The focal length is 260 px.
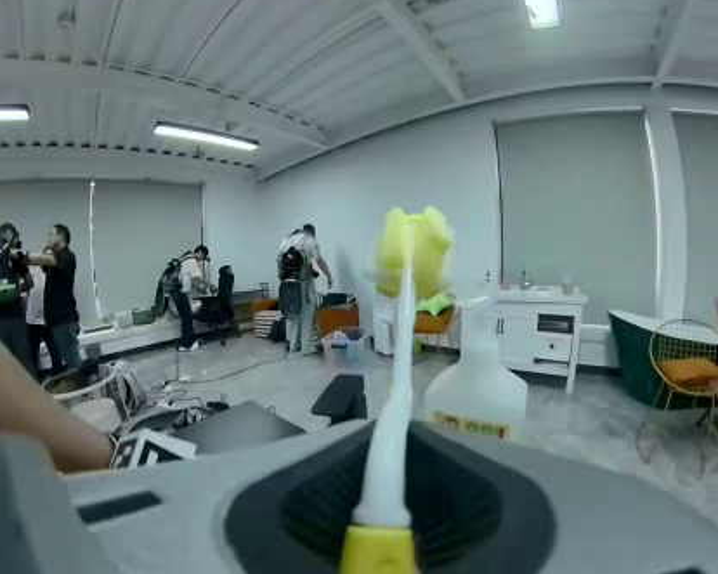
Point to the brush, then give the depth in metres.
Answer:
[391,443], 0.092 metres

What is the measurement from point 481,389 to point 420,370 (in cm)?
241.4

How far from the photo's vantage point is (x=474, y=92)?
2062 millimetres

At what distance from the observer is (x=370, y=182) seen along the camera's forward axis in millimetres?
3190

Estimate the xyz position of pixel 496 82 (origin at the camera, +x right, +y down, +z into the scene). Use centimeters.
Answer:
(123.6, -198.2, 190.7)

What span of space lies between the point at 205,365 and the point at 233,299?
5.779 feet

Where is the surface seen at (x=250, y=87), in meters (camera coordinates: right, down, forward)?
(-1.130, -1.962, 2.203)

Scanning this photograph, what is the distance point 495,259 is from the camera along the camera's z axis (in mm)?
2370

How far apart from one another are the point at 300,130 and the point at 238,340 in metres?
3.074

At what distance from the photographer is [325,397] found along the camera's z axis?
0.332m

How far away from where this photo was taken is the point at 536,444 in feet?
3.890

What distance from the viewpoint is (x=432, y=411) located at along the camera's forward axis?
22.5 cm

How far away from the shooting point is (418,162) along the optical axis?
276.7cm

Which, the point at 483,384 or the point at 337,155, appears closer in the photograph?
the point at 483,384

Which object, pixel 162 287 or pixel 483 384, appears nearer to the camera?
pixel 483 384

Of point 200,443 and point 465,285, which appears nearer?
point 200,443

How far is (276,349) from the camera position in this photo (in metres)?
3.385

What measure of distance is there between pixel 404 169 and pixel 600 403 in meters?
3.027
